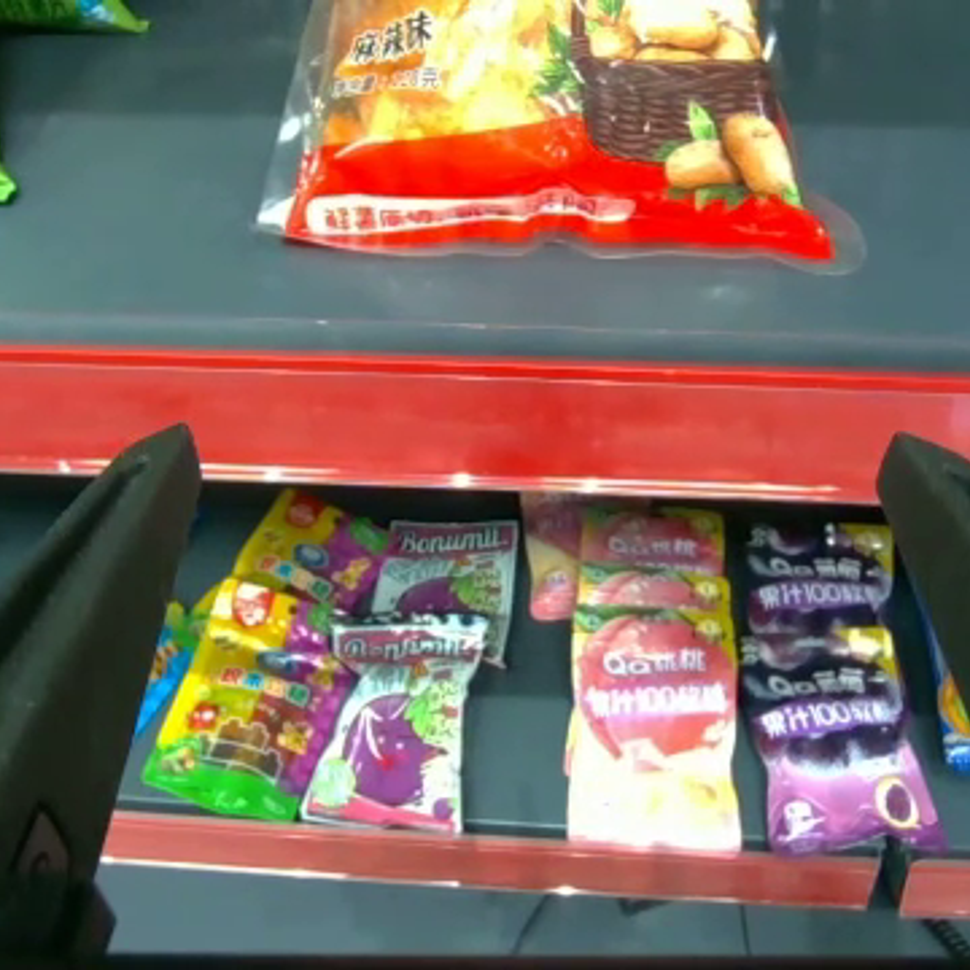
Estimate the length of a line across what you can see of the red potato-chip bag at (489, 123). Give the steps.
Physical size ≈ 16.4 cm
Opposite edges: (287, 116), (788, 134)
Apparent size = √((788 - 287)² + (134 - 116)²) = 501 px
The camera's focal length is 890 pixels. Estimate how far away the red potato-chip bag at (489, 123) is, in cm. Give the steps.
Distance from the camera = focal length · physical size / apparent size = 890 · 16.4 / 501 = 29.1 cm
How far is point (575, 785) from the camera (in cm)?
59.3
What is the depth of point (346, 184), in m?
0.291
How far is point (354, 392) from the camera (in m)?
0.264
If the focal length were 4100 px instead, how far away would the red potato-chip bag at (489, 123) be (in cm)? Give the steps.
Distance from the camera = focal length · physical size / apparent size = 4100 · 16.4 / 501 = 134.2 cm
